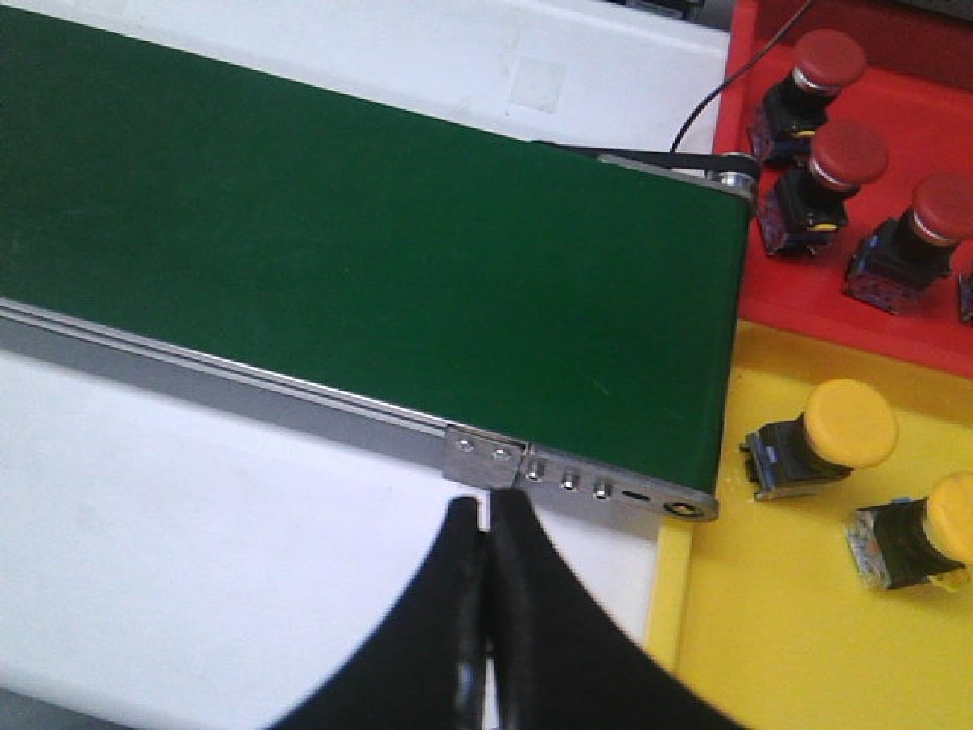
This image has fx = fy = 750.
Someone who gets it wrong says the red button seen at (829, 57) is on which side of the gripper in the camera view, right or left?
Left
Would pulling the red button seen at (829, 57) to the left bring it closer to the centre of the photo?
Yes
